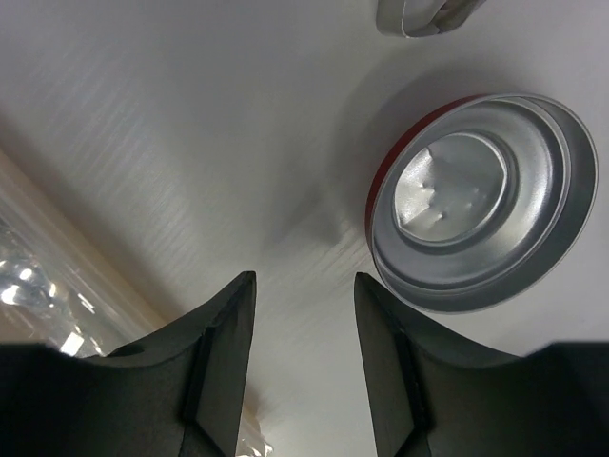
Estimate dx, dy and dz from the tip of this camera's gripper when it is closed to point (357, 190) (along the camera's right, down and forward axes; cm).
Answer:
(2.2, -3.6, 0.4)

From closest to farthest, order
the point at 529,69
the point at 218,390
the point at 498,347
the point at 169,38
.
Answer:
the point at 218,390, the point at 169,38, the point at 529,69, the point at 498,347

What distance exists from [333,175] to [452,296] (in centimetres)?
8.1

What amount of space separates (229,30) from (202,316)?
9.0 centimetres

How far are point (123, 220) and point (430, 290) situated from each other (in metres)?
0.137

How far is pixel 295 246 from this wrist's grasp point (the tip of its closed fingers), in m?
0.018

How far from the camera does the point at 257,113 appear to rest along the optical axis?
13.3 centimetres

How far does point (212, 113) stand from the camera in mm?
131

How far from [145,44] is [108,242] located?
7.4 centimetres

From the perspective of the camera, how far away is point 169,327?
0.296ft

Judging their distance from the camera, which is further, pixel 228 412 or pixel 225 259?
pixel 225 259

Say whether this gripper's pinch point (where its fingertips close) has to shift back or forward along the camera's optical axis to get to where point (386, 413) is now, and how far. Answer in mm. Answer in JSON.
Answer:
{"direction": "back", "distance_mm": 59}

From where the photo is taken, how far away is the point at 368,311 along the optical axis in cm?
11.5

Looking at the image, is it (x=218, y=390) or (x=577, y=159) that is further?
(x=577, y=159)

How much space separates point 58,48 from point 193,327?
0.323 ft

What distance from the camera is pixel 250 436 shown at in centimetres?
20.0

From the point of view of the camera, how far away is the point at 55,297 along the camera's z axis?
135 mm

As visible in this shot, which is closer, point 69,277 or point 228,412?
point 228,412

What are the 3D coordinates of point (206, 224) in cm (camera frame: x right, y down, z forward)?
(-4.1, -0.3, 14.9)

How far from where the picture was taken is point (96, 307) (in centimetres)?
14.4

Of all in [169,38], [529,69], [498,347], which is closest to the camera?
[169,38]

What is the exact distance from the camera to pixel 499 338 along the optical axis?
0.207 meters

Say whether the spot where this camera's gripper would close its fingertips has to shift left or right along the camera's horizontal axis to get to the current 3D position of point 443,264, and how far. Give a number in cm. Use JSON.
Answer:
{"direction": "right", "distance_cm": 6.6}

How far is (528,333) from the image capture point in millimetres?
210

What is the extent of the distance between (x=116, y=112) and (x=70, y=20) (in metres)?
0.028

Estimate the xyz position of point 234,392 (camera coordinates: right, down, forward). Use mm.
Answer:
(-22, 47, 108)

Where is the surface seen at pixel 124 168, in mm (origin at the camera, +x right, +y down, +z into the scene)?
(-67, -23, 135)
